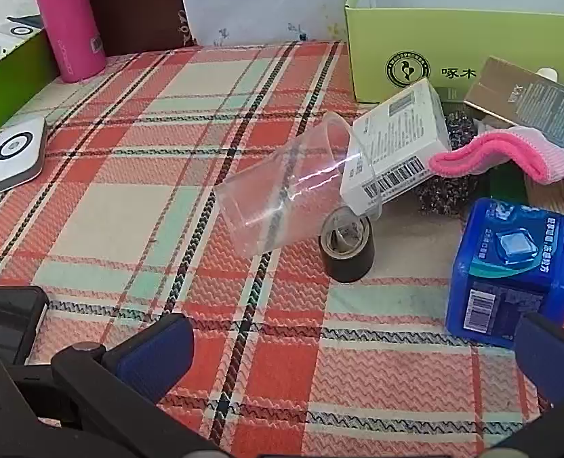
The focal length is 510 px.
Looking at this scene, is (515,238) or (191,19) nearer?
(515,238)

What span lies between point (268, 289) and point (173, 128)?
20.9 cm

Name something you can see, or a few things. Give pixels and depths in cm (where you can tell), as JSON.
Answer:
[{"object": "blue square container", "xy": [512, 267], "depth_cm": 20.2}, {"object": "pink bottle", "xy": [63, 3], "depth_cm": 51.1}, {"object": "open light-green box", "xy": [503, 33], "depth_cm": 33.2}, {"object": "clear cup", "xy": [285, 187]}, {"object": "white barcoded box", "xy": [400, 146], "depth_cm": 28.5}, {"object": "dark tape roll", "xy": [347, 244], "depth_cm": 28.2}]

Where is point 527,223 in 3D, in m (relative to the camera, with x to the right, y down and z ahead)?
(0.115, -0.001, 0.218)

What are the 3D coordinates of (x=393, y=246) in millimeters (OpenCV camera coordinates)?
(66, 11, 296)

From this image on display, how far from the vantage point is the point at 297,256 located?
304 mm

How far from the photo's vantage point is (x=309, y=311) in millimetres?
272

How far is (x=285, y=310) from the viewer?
0.900 ft

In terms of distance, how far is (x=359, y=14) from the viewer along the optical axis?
35.4 cm

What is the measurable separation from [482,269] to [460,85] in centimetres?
22.4

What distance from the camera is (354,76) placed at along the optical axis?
1.299 ft

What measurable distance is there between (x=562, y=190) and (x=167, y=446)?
278mm

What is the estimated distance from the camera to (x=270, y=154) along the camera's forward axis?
1.243 ft

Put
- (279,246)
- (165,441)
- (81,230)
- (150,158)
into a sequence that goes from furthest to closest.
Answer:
(150,158), (81,230), (279,246), (165,441)

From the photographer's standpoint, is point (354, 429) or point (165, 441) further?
point (354, 429)

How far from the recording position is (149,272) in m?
0.31

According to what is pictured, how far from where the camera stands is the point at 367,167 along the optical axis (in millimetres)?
291

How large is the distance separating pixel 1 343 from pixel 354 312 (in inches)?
8.42
